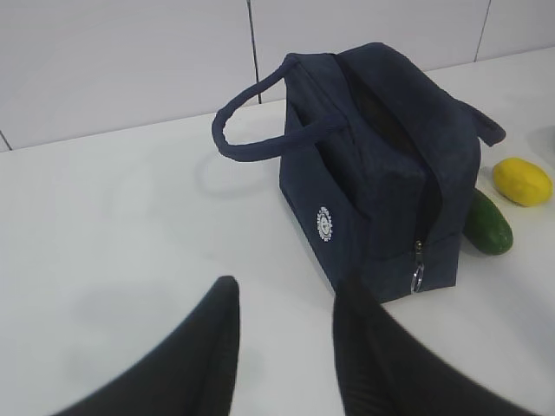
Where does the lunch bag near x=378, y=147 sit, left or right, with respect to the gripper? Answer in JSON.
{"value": "right"}
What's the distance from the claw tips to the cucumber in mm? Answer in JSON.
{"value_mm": 413}
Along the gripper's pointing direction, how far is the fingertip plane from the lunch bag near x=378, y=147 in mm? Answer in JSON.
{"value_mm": 234}
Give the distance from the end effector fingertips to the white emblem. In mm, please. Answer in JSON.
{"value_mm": 307}
